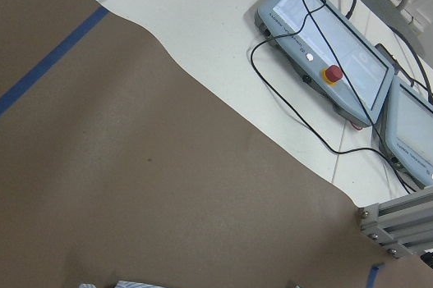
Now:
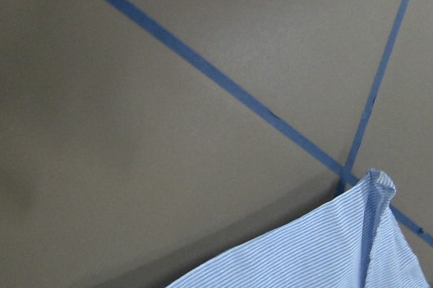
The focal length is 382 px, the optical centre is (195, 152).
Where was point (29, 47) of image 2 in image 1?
out of view
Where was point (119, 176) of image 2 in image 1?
out of view
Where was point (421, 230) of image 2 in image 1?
out of view
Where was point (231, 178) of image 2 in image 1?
out of view
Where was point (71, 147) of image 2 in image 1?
out of view
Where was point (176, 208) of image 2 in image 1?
out of view
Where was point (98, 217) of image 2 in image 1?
out of view
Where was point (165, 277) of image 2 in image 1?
out of view
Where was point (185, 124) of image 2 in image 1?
out of view
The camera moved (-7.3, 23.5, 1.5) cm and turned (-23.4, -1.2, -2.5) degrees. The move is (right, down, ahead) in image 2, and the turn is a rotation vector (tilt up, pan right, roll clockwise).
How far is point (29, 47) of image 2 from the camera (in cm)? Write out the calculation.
Same point in image 1: out of view, so can't triangulate
Estimated depth ~ 21.3 cm
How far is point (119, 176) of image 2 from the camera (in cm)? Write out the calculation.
Same point in image 1: out of view, so can't triangulate
Estimated depth ~ 23.7 cm
